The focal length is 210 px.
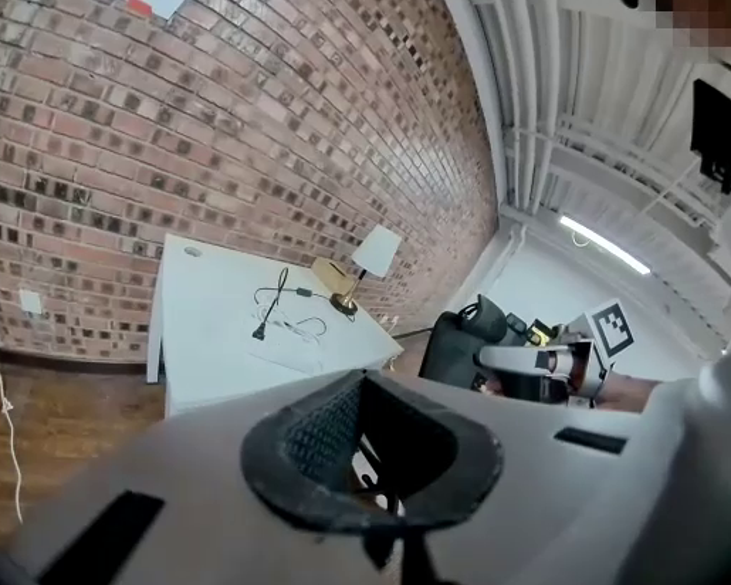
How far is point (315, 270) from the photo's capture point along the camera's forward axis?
1.07 metres

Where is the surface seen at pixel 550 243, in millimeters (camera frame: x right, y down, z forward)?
(2767, -660, 2578)

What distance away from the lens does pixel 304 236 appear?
0.95 metres

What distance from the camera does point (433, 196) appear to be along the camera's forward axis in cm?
146.9

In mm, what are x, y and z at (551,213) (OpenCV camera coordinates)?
(2787, -1096, 2473)

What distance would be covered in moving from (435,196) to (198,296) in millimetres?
1577

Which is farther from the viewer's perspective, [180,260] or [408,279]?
[408,279]

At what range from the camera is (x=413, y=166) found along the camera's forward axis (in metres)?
1.13

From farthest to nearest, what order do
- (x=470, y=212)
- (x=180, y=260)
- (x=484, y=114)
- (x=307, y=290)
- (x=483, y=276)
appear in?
(x=483, y=276) > (x=470, y=212) > (x=484, y=114) > (x=307, y=290) > (x=180, y=260)

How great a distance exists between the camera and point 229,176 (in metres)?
0.58

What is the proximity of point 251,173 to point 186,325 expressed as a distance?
1.815ft

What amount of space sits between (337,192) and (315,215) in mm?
146

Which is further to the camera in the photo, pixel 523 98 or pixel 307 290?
pixel 523 98

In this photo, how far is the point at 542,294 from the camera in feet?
9.57

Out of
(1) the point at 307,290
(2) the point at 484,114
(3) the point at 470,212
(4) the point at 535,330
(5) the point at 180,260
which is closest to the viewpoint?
(5) the point at 180,260

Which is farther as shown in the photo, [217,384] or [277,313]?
[277,313]

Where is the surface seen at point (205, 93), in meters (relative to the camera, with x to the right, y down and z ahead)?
(-0.464, -0.559, 0.364)

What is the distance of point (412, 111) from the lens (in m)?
0.86

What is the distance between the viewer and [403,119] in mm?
872

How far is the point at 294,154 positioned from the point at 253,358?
708 millimetres

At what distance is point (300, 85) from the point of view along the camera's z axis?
20.31 inches

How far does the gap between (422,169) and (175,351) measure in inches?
56.91

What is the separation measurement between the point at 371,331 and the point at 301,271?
1.421ft
